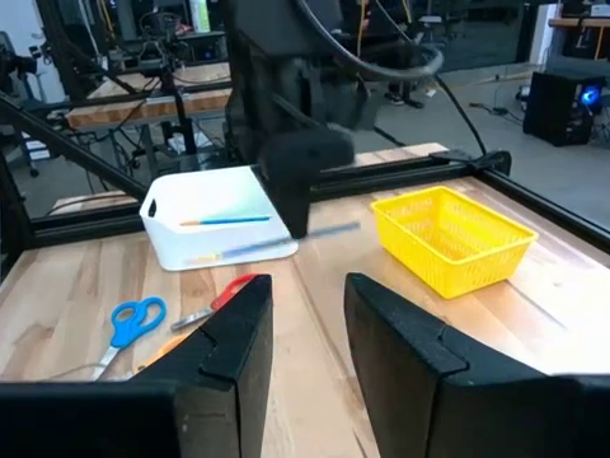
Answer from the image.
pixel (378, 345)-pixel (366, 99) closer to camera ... pixel (378, 345)
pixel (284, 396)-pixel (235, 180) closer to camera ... pixel (284, 396)
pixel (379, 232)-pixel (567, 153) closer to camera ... pixel (379, 232)
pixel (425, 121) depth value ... 392.9 cm
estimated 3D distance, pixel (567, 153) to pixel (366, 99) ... 326.6 cm
